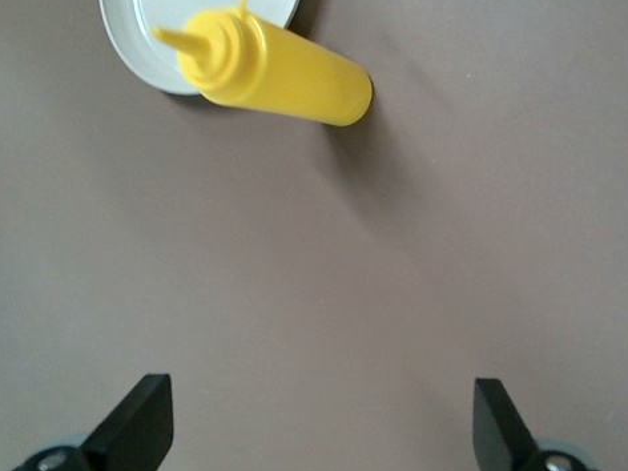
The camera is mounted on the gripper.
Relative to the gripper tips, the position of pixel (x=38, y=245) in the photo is higher.
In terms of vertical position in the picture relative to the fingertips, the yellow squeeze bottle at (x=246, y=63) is further up.
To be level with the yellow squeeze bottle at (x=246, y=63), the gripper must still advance 0.085 m.
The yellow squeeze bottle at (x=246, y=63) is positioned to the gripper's left.
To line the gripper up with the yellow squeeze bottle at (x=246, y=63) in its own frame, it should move 0.041 m left and 0.114 m up.
